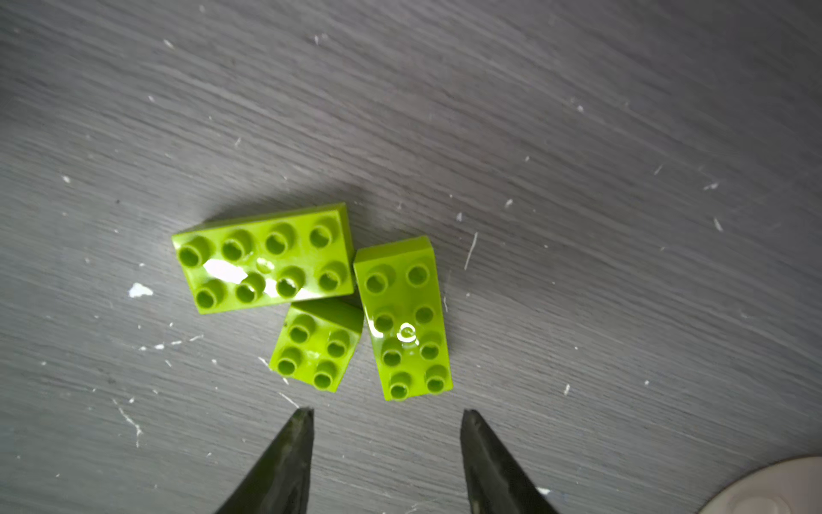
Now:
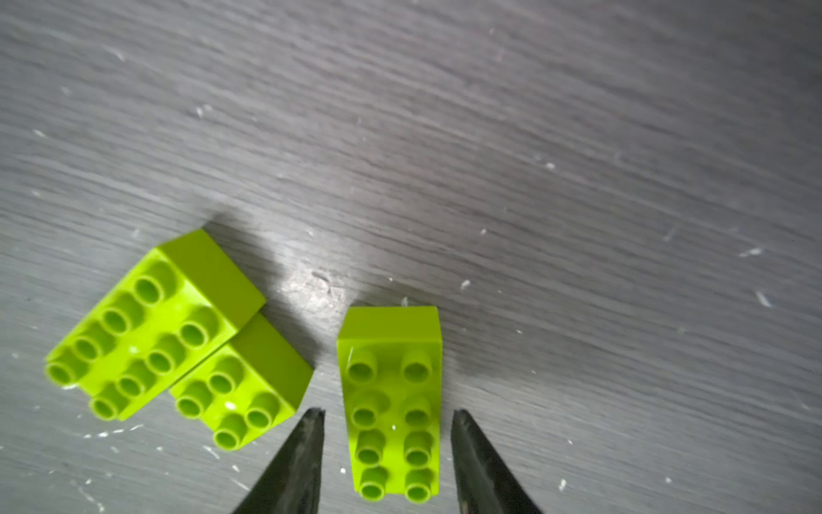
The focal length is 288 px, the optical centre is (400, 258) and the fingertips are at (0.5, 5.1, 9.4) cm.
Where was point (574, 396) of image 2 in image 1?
[582, 305]
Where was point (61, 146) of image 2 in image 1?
[186, 57]
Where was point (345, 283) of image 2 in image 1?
[413, 198]
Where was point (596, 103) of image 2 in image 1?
[616, 63]
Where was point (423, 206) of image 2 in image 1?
[484, 134]
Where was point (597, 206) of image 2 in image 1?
[610, 143]
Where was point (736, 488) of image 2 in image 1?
[695, 388]
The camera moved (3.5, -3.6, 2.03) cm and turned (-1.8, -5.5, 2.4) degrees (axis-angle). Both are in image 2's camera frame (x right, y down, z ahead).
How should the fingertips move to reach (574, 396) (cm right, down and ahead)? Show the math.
Match in image 1: (582, 305)
Lens distortion: small
With the camera's turn undone = (582, 305) rotated by (1.8, 5.5, -2.4) degrees = (624, 290)
Disparity in y = 290 - 396 = -106 px
Pixels from centre = 290 - 258 = 32 px
Depth = (focal length * move down - pixels from centre * move ahead) / disparity = (288 * (-3.6) - 32 * 2.03) / (-106) = (-1036.8 - 64.96) / (-106) = -1101.76 / (-106) = 10.4 cm
Right of the camera ≈ 6.3 cm
Down from the camera ≈ 4.7 cm
Offset = (right, down, depth) - fingertips = (6.3, 4.7, 10.4) - (0.5, 5.1, 9.4) = (5.8, -0.4, 1.0) cm
Between the fingers? no
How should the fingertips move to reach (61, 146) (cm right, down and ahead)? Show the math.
Match in image 1: (186, 57)
Lens distortion: small
With the camera's turn undone = (186, 57) rotated by (1.8, 5.5, -2.4) degrees = (214, 65)
Disparity in x = 214 - 61 = 153 px
Pixels from centre = 214 - 400 = -186 px
Depth = (focal length * move right - pixels from centre * move ahead) / disparity = (288 * 3.5 - (-186) * 2.03) / 153 = (1008 - (-377.58)) / 153 = 1385.58 / 153 = 9.1 cm
Right of the camera ≈ -10.7 cm
Down from the camera ≈ -3.3 cm
Offset = (right, down, depth) - fingertips = (-10.7, -3.3, 9.1) - (0.5, 5.1, 9.4) = (-11.2, -8.4, -0.3) cm
Between the fingers? no
